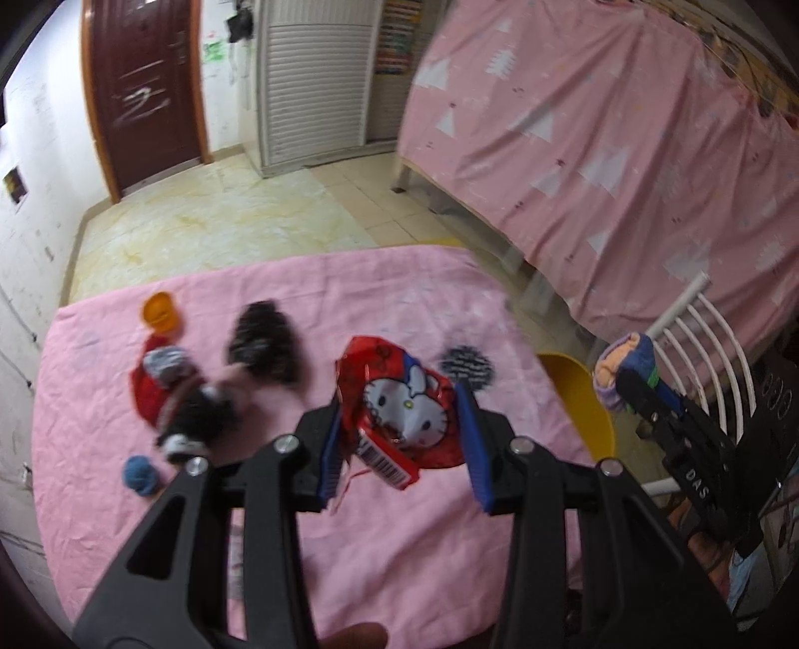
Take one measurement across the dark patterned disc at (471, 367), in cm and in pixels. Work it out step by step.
Physical size ~ 5.4 cm
Opposite edges: (442, 354), (494, 378)
Size in pixels = sqrt((494 - 442)**2 + (378 - 354)**2) = 57 px
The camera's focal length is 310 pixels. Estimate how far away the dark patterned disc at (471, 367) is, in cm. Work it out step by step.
Distance = focal length * physical size / size in pixels = 310 * 5.4 / 57 = 29.4 cm
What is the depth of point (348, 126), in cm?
181.7
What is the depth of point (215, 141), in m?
1.755
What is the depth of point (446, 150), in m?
1.365
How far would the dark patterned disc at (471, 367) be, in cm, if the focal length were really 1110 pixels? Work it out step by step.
Distance = focal length * physical size / size in pixels = 1110 * 5.4 / 57 = 105.2 cm
